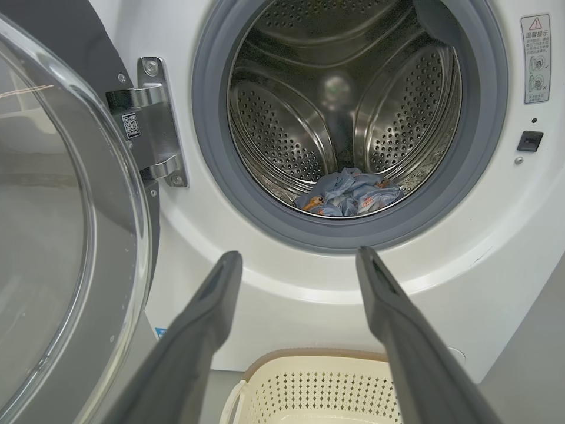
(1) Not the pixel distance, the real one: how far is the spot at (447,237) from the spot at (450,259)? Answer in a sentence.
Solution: The real-world distance between the spot at (447,237) and the spot at (450,259) is approximately 1.3 inches.
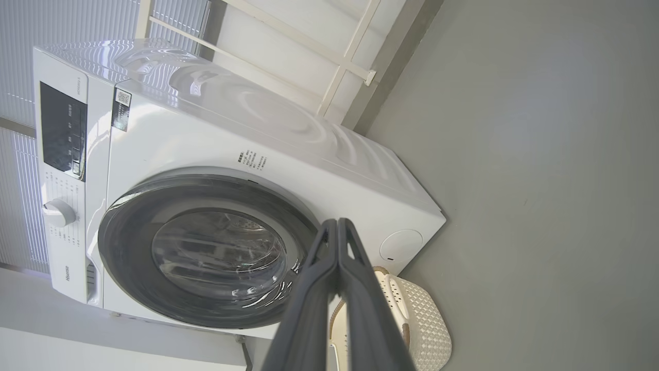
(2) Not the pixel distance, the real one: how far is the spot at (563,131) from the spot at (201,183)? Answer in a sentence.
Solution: The real-world distance between the spot at (563,131) and the spot at (201,183) is approximately 24.1 inches.
